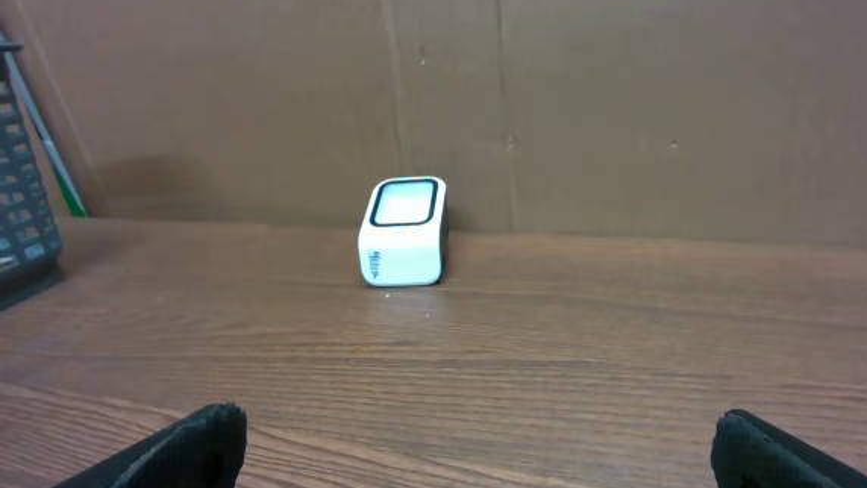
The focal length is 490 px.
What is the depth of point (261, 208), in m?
0.775
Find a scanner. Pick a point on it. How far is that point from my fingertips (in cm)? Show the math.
Where the fingertips would meet: at (479, 433), depth ≈ 9.5 cm
Scanner: at (405, 231), depth ≈ 52.5 cm
Ahead = object depth - fingertip depth = 52.5 - 9.5 = 43.0 cm
Right of the fingertips ≈ -8.0 cm
Down from the fingertips ≈ -5.8 cm
Distance = sqrt(ahead^2 + right^2 + down^2) = sqrt(43.0^2 + (-8.0)^2 + (-5.8)^2) = 44.1 cm
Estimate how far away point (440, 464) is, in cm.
31.9
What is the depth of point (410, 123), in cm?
63.5
